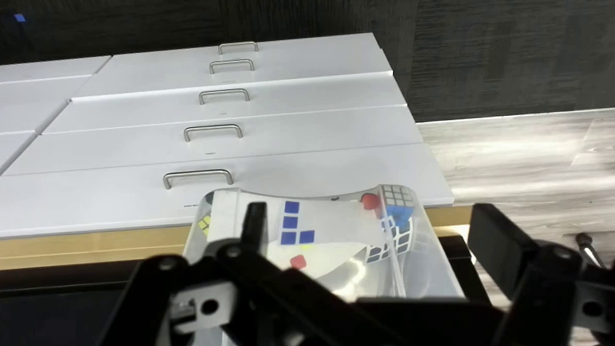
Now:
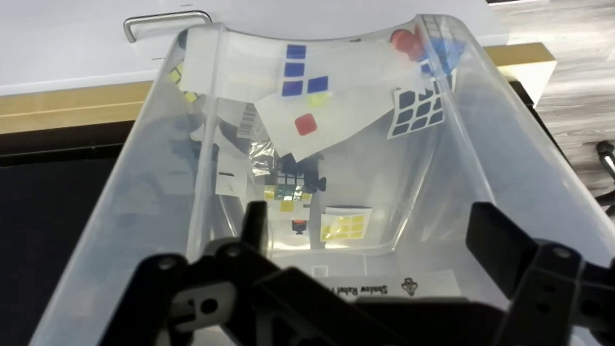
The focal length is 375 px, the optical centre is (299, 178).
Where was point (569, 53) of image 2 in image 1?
[537, 158]
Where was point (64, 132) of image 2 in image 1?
[112, 265]
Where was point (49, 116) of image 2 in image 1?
[104, 254]
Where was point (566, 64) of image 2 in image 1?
[536, 168]
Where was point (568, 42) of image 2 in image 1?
[534, 150]
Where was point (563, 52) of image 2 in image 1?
[531, 158]
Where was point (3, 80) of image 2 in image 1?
[69, 222]
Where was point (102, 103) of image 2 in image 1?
[145, 244]
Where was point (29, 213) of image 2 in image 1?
[82, 334]
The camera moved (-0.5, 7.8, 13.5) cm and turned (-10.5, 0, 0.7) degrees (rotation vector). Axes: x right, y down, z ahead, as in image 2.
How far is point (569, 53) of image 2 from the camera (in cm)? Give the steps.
In image 1: (537, 158)
Lens distortion: small
Corrected for the turn = (537, 158) rotated by (10.5, 0, -0.7) degrees = (543, 85)
Disparity in y = 85 - 53 = 32 px
Pixels from centre = 85 - 178 = -93 px
Depth = (focal length * move down - pixels from centre * move ahead) / disparity = (375 * 7.8 - (-93) * 13.5) / 32 = (2925 - (-1255.5)) / 32 = 4180.5 / 32 = 130.6 cm
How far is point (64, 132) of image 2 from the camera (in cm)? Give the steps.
In image 1: (112, 265)
Lens distortion: small
Corrected for the turn = (112, 265) rotated by (10.5, 0, -0.7) degrees = (117, 197)
Disparity in y = 197 - 132 = 65 px
Pixels from centre = 197 - 178 = 19 px
Depth = (focal length * move down - pixels from centre * move ahead) / disparity = (375 * 7.8 - 19 * 13.5) / 65 = (2925 - 256.5) / 65 = 2668.5 / 65 = 41.1 cm
